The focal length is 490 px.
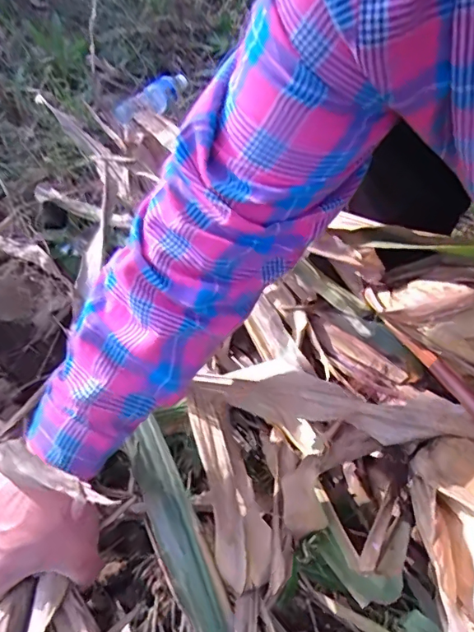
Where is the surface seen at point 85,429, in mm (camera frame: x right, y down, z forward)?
(-99, 74, 321)

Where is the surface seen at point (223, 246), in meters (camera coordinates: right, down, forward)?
(-0.008, -0.041, 0.292)

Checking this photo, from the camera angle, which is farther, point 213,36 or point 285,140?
point 213,36

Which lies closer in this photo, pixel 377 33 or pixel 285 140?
pixel 377 33

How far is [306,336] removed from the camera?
0.505 m

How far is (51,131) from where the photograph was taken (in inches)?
39.20

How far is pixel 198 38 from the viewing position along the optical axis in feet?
4.849

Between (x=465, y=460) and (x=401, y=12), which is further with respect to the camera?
(x=465, y=460)

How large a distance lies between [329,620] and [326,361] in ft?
0.818

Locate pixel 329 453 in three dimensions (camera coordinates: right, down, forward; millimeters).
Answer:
(71, 105, 379)

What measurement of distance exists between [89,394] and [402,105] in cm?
24.2

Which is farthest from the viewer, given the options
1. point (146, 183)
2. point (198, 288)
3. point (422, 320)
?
point (146, 183)

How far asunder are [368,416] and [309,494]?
74 millimetres

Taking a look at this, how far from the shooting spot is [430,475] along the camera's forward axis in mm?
328

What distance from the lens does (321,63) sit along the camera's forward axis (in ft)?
0.715

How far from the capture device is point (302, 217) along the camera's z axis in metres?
0.288

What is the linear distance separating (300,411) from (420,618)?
161 mm

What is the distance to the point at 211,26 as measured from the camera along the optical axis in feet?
5.030

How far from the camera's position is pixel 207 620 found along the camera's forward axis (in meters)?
0.375

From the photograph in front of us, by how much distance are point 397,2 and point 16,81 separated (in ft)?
2.996

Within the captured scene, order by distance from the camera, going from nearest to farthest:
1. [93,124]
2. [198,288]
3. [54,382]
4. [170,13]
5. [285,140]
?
[285,140] < [198,288] < [54,382] < [93,124] < [170,13]

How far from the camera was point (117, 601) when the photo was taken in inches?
18.51

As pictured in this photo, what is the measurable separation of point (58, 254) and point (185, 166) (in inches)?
22.95
